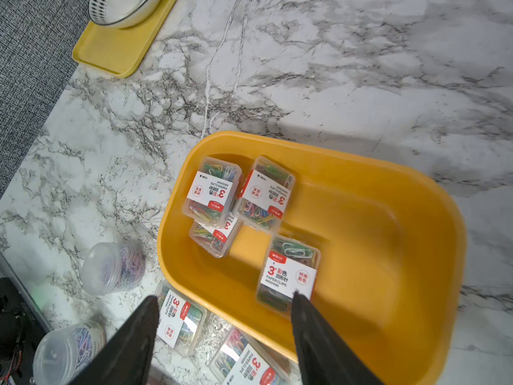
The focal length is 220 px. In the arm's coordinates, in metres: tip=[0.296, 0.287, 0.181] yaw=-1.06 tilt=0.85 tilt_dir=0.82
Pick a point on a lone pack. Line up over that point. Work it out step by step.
Lone pack: pixel (287, 266)
Spot straight below the gripper: (271, 286)
Gap right in the image ~ 0.017 m
Gap up in the image ~ 0.018 m
Image right, in the arm's axes = (cos(yaw), sin(yaw)) = (cos(-1.06), sin(-1.06)) = (0.489, -0.872)
Image up, in the arm's axes = (-sin(yaw), cos(yaw)) = (0.872, 0.489)
Move = gap right * image right + gap up * image up = 0.017 * (0.489, -0.872) + 0.018 * (0.872, 0.489) = (0.024, -0.006) m
Target = tip + move = (0.296, 0.287) + (0.024, -0.006) = (0.320, 0.281) m
Distance to move = sqrt(0.024**2 + (-0.006)**2) = 0.025 m
Lined up to begin with (within 0.02 m)? 0.025 >= 0.02, so no
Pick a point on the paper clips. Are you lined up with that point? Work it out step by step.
Paper clips: pixel (265, 194)
Spot straight below the gripper: (271, 286)
Gap right in the image ~ 0.001 m
Gap up in the image ~ 0.087 m
Image right, in the arm's axes = (cos(yaw), sin(yaw)) = (cos(-1.06), sin(-1.06)) = (0.489, -0.872)
Image up, in the arm's axes = (-sin(yaw), cos(yaw)) = (0.872, 0.489)
Move = gap right * image right + gap up * image up = 0.001 * (0.489, -0.872) + 0.087 * (0.872, 0.489) = (0.076, 0.042) m
Target = tip + move = (0.296, 0.287) + (0.076, 0.042) = (0.372, 0.329) m
Distance to move = sqrt(0.076**2 + 0.042**2) = 0.087 m
Lined up (within 0.02 m)? 0.087 >= 0.02, so no
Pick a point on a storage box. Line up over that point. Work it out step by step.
Storage box: pixel (408, 266)
Spot straight below the gripper: (271, 286)
Gap right in the image ~ 0.123 m
Gap up in the image ~ 0.018 m
Image right, in the arm's axes = (cos(yaw), sin(yaw)) = (cos(-1.06), sin(-1.06)) = (0.489, -0.872)
Image up, in the arm's axes = (-sin(yaw), cos(yaw)) = (0.872, 0.489)
Move = gap right * image right + gap up * image up = 0.123 * (0.489, -0.872) + 0.018 * (0.872, 0.489) = (0.076, -0.098) m
Target = tip + move = (0.296, 0.287) + (0.076, -0.098) = (0.372, 0.189) m
Distance to move = sqrt(0.076**2 + (-0.098)**2) = 0.124 m
Lined up to begin with (within 0.02 m)? 0.124 >= 0.02, so no
